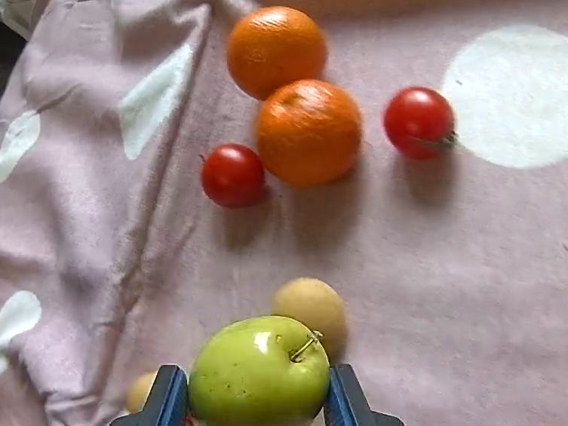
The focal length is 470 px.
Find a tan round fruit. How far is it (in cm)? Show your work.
Pixel: (320, 311)
Edge pixels: (282, 285), (348, 337)
Apparent size = √((348 - 282)² + (337 - 285)²) = 84 px
True size ≈ 2.9 cm
Depth = focal length · true size / apparent size = 470 · 2.9 / 84 = 16.2 cm
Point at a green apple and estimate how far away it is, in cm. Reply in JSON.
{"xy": [259, 393], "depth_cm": 11.1}
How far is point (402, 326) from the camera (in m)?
0.157
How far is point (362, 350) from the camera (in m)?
0.162
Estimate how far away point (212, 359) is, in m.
0.119
